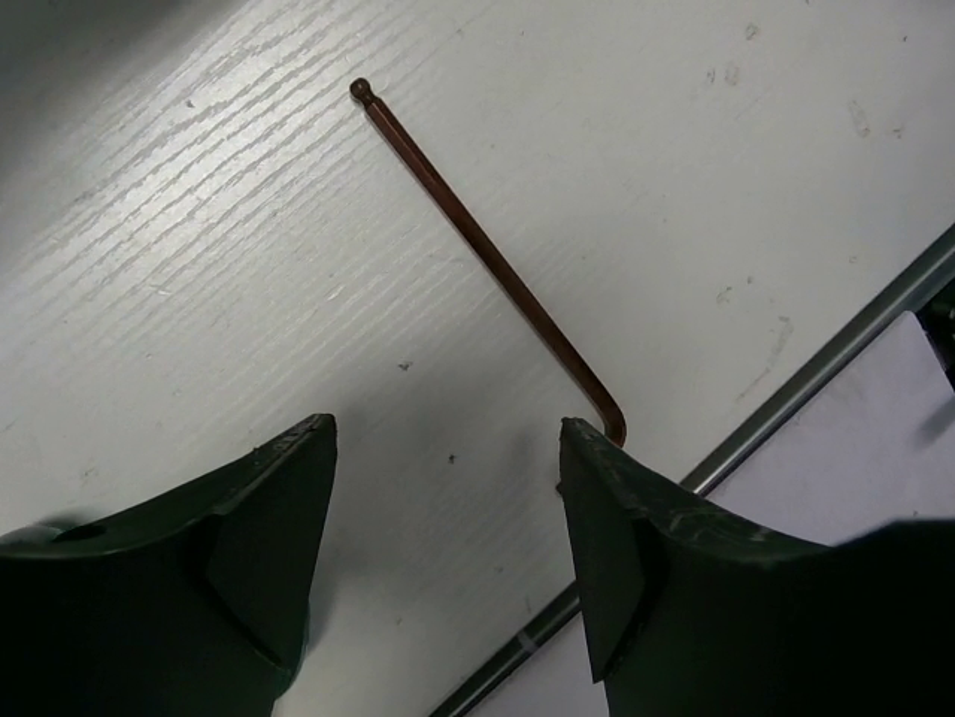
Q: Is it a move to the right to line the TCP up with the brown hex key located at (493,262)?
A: Yes
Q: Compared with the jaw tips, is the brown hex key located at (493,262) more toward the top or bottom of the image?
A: The brown hex key located at (493,262) is nearer the top of the image than the jaw tips.
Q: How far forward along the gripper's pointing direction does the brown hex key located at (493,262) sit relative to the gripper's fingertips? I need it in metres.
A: 0.059 metres or so.
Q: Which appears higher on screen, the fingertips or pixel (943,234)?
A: In the 2D image, pixel (943,234) appears higher than the fingertips.
